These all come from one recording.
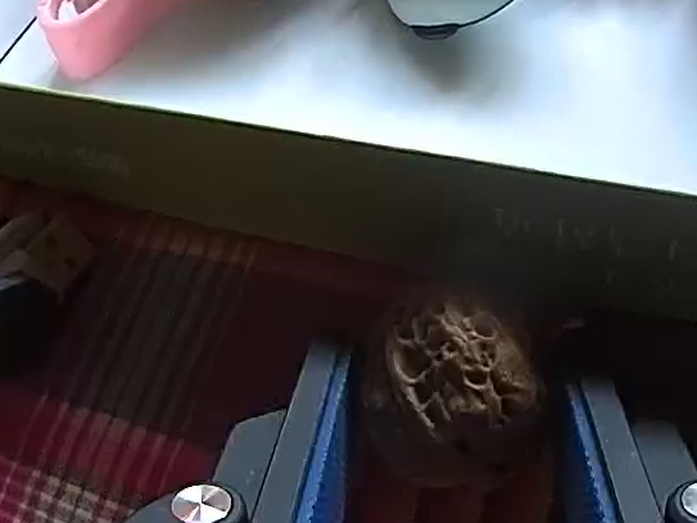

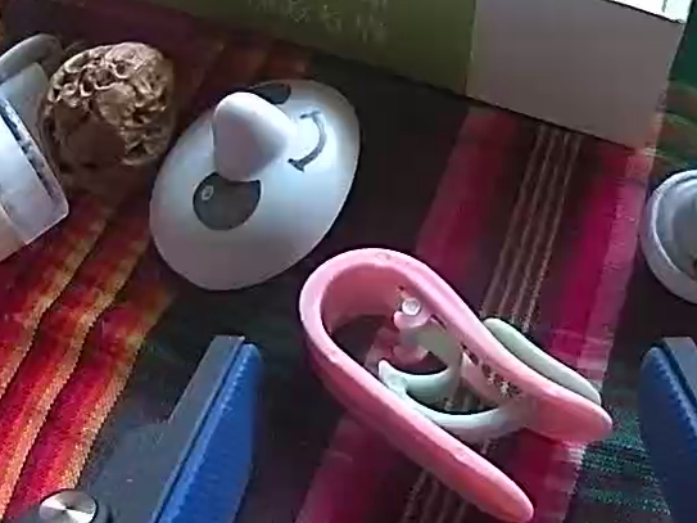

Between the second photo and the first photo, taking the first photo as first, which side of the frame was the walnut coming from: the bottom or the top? The bottom
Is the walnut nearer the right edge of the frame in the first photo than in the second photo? Yes
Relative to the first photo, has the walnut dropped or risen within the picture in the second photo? Risen
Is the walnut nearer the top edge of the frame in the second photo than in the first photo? Yes
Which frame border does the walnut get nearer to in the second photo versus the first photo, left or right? Left
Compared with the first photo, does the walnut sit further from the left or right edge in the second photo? Right
